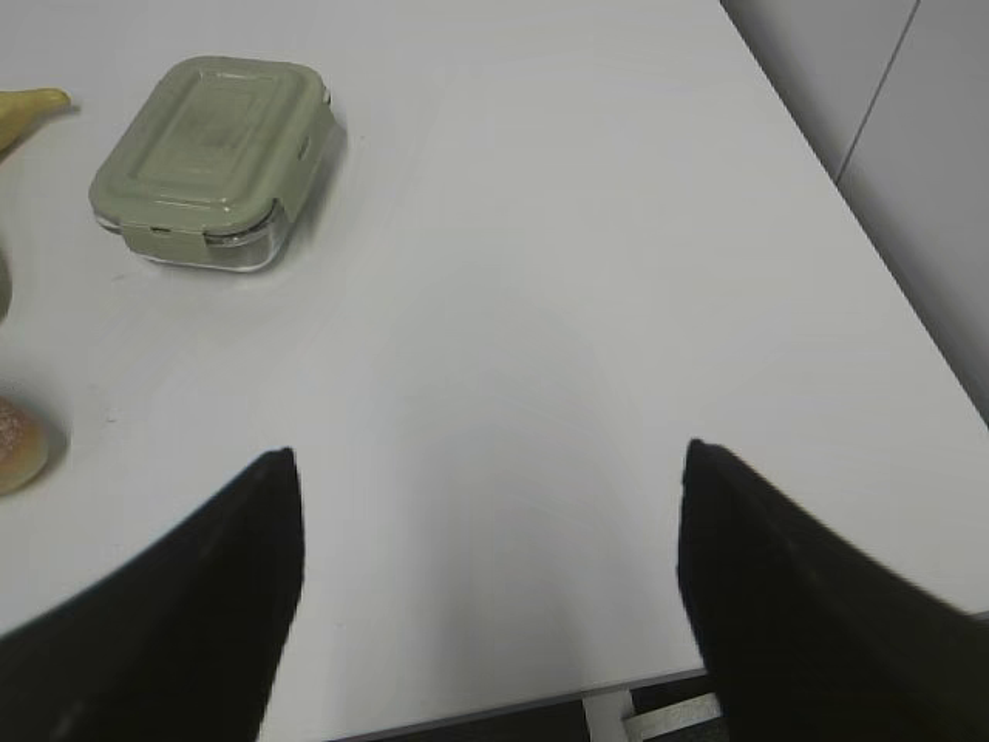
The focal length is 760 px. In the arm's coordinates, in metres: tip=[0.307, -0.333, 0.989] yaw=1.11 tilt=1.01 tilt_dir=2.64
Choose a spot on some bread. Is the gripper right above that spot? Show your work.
Bread: pixel (22, 436)
Going straight down, the gripper lands at: (447, 710)
Gap right in the image ≈ -0.190 m
Gap up in the image ≈ 0.111 m
Image right, in the arm's axes = (cos(yaw), sin(yaw)) = (cos(1.11), sin(1.11)) = (0.445, 0.896)
Image up, in the arm's axes = (-sin(yaw), cos(yaw)) = (-0.896, 0.445)
Move = gap right × image right + gap up × image up = -0.190 × (0.445, 0.896) + 0.111 × (-0.896, 0.445) = (-0.184, -0.121) m
Goal = tip + move = (0.307, -0.333) + (-0.184, -0.121) = (0.123, -0.454) m
Length of the move = √((-0.184)² + (-0.121)²) = 0.220 m
Lined up (within 0.02 m)? 0.220 ≥ 0.02, so no
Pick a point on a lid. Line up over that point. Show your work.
Lid: pixel (214, 146)
Going straight down, the gripper lands at: (447, 710)
Gap right in the image ≈ -0.133 m
Gap up in the image ≈ 0.275 m
Image right, in the arm's axes = (cos(yaw), sin(yaw)) = (cos(1.11), sin(1.11)) = (0.445, 0.896)
Image up, in the arm's axes = (-sin(yaw), cos(yaw)) = (-0.896, 0.445)
Move = gap right × image right + gap up × image up = -0.133 × (0.445, 0.896) + 0.275 × (-0.896, 0.445) = (-0.306, 0.003) m
Goal = tip + move = (0.307, -0.333) + (-0.306, 0.003) = (0.001, -0.330) m
Length of the move = √((-0.306)² + 0.003²) = 0.306 m
Already lined up (within 0.02 m)? 0.306 ≥ 0.02, so no
